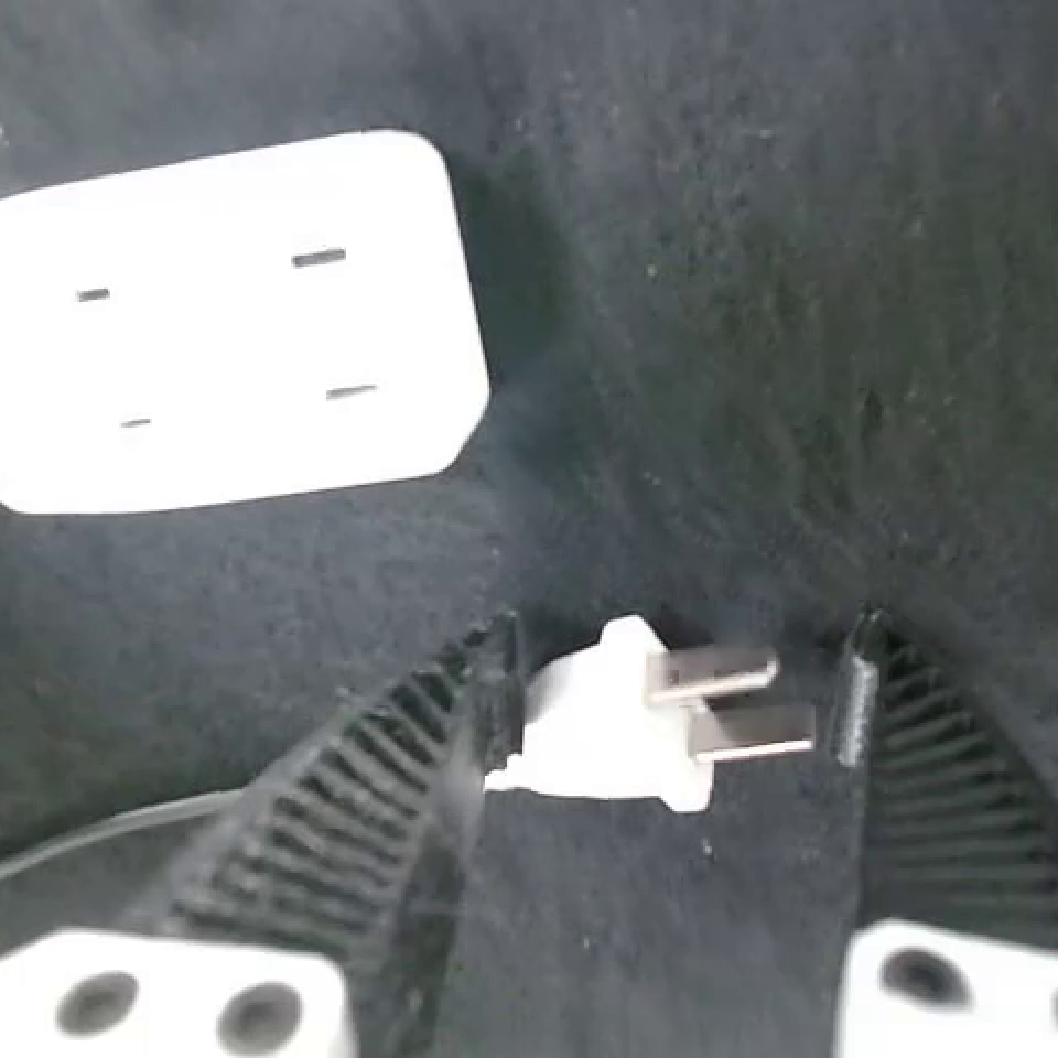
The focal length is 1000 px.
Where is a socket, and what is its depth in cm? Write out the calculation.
Pixel: (192, 320)
Edge pixels: (160, 169), (216, 504)
Size in the image = sqrt((216 - 160)^2 + (504 - 169)^2) = 340 px
True size: about 3.1 cm
Depth = focal length * true size / size in the image = 1000 * 3.1 / 340 = 9.1 cm
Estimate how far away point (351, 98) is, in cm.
9.8
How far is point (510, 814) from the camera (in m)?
0.136
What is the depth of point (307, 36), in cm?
9.6
